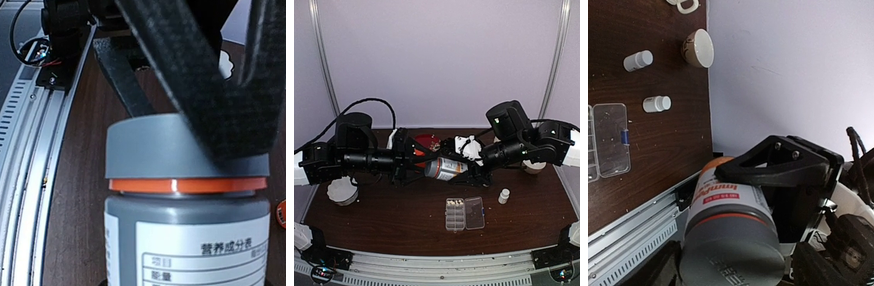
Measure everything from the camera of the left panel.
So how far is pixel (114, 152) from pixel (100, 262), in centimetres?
31.1 centimetres.

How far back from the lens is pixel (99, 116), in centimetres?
45.0 centimetres.

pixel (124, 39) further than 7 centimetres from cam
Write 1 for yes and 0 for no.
1

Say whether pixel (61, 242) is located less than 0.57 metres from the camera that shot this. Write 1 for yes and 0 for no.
1

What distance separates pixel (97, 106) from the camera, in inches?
18.1 inches.

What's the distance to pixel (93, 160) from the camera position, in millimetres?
407 millimetres.

